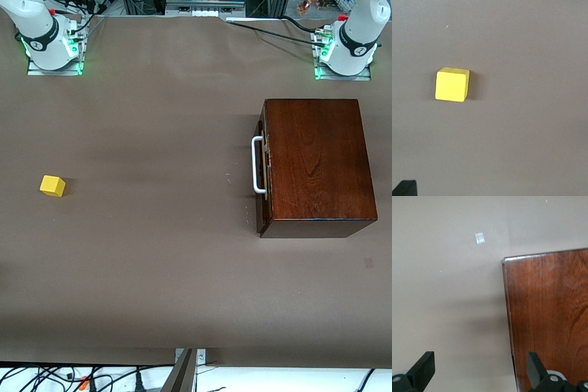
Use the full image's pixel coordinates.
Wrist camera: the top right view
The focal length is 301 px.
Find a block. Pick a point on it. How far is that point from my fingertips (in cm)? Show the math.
Where the fingertips would meet: pixel (508, 190), depth ≈ 16.4 cm
Block: pixel (452, 84), depth ≈ 51.8 cm
Ahead = object depth - fingertip depth = 51.8 - 16.4 = 35.4 cm
Right of the fingertips ≈ -12.0 cm
Down from the fingertips ≈ -5.3 cm
Total distance = √(ahead² + right² + down²) = √(35.4² + (-12.0)² + (-5.3)²) = 37.8 cm
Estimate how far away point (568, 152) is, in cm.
60.1
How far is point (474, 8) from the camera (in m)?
0.54
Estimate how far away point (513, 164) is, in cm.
60.4
